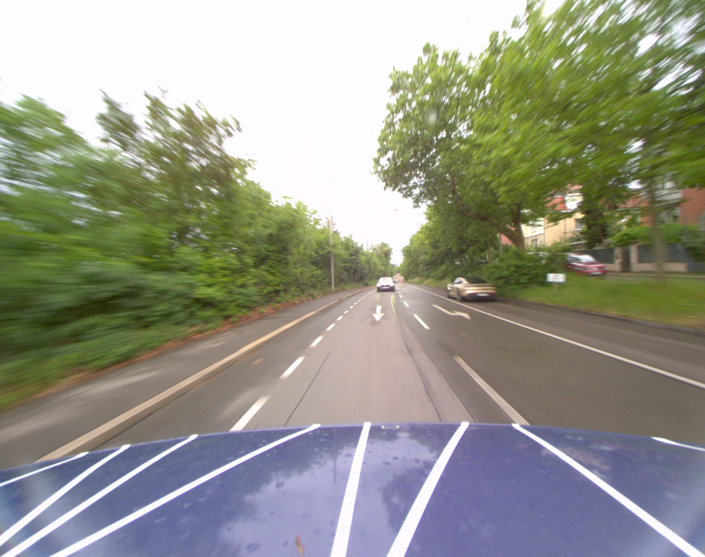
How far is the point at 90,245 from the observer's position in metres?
6.29

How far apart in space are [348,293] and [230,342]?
1905 cm

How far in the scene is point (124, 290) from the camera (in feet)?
19.1

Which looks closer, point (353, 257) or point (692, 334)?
point (692, 334)

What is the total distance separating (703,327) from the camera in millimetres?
6223

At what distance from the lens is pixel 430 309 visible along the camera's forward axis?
13388 millimetres

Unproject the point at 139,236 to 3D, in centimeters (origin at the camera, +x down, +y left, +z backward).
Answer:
(-98, 490, -700)

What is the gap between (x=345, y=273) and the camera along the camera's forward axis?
33747 mm

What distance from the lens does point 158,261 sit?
8.52m

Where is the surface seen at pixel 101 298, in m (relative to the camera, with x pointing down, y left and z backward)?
(0.33, 4.28, -5.21)

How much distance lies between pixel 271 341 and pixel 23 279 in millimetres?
4369

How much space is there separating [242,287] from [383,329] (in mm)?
6282

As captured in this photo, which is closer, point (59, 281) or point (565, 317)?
point (59, 281)

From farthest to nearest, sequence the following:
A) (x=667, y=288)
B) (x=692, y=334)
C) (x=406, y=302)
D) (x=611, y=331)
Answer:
1. (x=406, y=302)
2. (x=667, y=288)
3. (x=611, y=331)
4. (x=692, y=334)

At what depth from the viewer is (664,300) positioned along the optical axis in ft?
25.9

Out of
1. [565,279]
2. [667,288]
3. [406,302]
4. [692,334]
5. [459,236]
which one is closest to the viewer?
[692,334]

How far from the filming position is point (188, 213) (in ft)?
33.9

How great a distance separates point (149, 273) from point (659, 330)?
1316 centimetres

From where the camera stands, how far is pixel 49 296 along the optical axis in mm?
4809

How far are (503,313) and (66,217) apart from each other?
12.9 meters

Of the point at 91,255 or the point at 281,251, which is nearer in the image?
the point at 91,255

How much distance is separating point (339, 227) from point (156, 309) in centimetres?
5157

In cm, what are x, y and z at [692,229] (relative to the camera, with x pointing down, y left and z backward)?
(-355, -2448, -1940)
